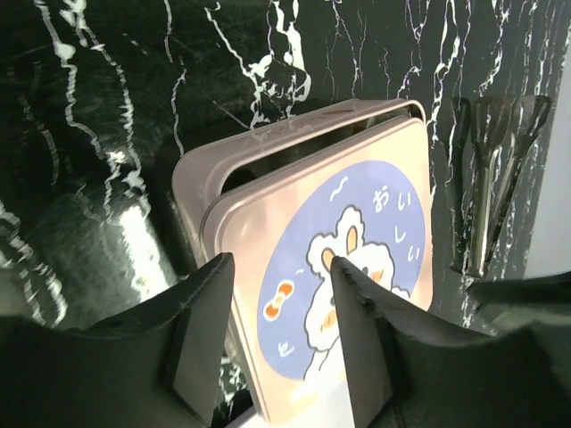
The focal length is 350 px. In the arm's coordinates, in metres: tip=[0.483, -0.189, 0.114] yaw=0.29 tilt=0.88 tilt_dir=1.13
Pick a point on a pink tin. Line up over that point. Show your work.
Pink tin: pixel (192, 189)
Going straight down, the gripper lands at: (245, 244)
Offset right in the picture ≈ -0.012 m
Offset up in the picture ≈ 0.023 m
Picture right, in the arm's axes = (cos(yaw), sin(yaw)) = (cos(0.29), sin(0.29)) = (0.958, 0.286)
Picture up, in the arm's axes = (-sin(yaw), cos(yaw)) = (-0.286, 0.958)
Move = offset right * picture right + offset up * picture up = -0.012 * (0.958, 0.286) + 0.023 * (-0.286, 0.958) = (-0.018, 0.019) m
New position = tip + move = (0.483, -0.189) + (-0.018, 0.019) = (0.465, -0.170) m
Distance to move = sqrt((-0.018)^2 + 0.019^2) = 0.026 m
Lined up before the move (within 0.02 m)? 0.026 >= 0.02, so no
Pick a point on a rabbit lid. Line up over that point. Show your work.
Rabbit lid: pixel (357, 214)
Going straight down, the gripper lands at: (245, 244)
Offset right in the picture ≈ 0.085 m
Offset up in the picture ≈ 0.002 m
Picture right, in the arm's axes = (cos(yaw), sin(yaw)) = (cos(0.29), sin(0.29)) = (0.958, 0.286)
Picture up, in the arm's axes = (-sin(yaw), cos(yaw)) = (-0.286, 0.958)
Move = offset right * picture right + offset up * picture up = 0.085 * (0.958, 0.286) + 0.002 * (-0.286, 0.958) = (0.081, 0.026) m
New position = tip + move = (0.483, -0.189) + (0.081, 0.026) = (0.564, -0.163) m
Distance to move = sqrt(0.081^2 + 0.026^2) = 0.085 m
Lined up before the move (within 0.02 m)? 0.085 >= 0.02, so no
